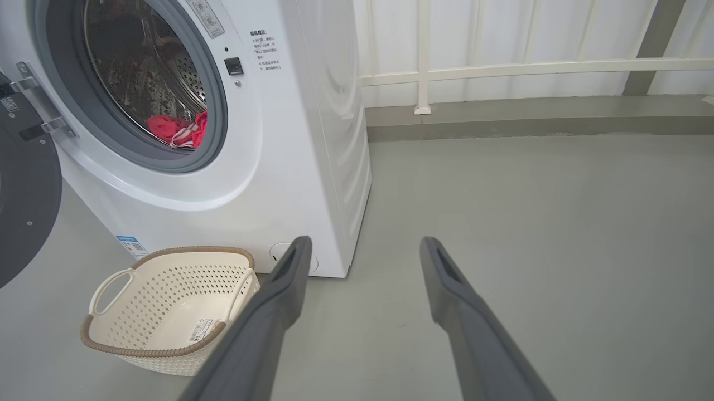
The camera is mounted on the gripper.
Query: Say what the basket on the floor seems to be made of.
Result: Perforated plastic
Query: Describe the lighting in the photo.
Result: The scene is lit by soft, even light with no harsh shadows.
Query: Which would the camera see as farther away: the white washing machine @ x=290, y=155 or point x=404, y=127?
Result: point x=404, y=127
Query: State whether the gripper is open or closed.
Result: The gripper is open, with a wide gap between its two fingers.
